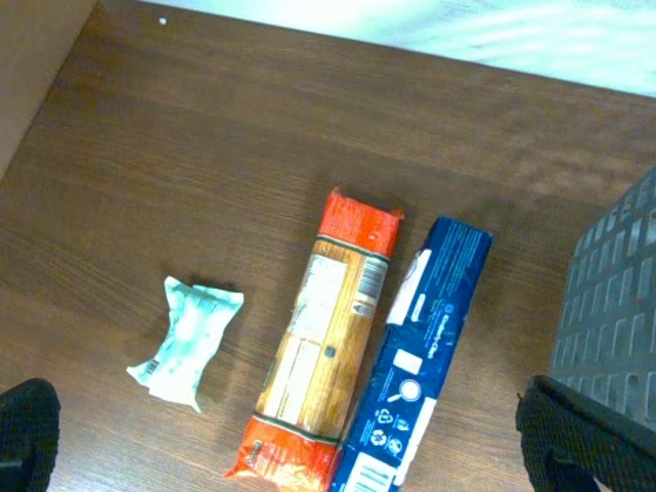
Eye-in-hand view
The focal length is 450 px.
Question: Which side, left or right, should the arm veer to avoid clipping the blue box at pixel x=432, y=301?
Answer: left

Question: Pushing the pale green packet at pixel x=202, y=307 from its right side in the image, would it travel toward the edge or the middle of the photo?
Answer: the edge

Question: Would the pale green packet at pixel x=202, y=307 sit on the left once the photo is rotated through 180 degrees?
Answer: no

